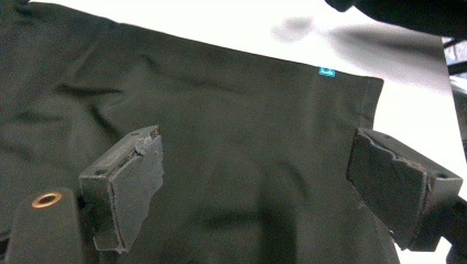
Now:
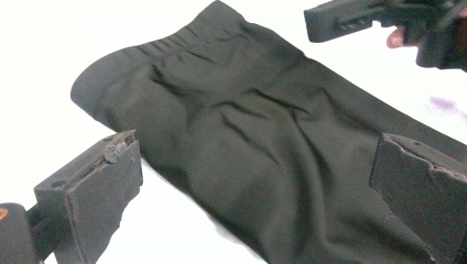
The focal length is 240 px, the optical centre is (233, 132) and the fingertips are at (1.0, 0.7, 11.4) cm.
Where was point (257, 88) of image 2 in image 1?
[64, 82]
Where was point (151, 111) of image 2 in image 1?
out of view
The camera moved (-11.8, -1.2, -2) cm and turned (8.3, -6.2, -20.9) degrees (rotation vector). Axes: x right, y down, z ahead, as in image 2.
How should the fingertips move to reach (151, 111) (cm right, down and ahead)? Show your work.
Same point in image 1: out of view, so can't triangulate
Estimated depth ≈ 17.8 cm
Right of the camera = (x - centre x) * depth / focal length = (151 - 233) * 17.8 / 240 = -6.1 cm
Down from the camera = (y - centre y) * depth / focal length = (111 - 132) * 17.8 / 240 = -1.6 cm
From the fingertips = (right, down, depth) - fingertips = (-6.1, -1.6, 17.8) - (1.0, 0.7, 11.4) = (-7.1, -2.3, 6.4) cm
Is that point where the fingertips would close? no
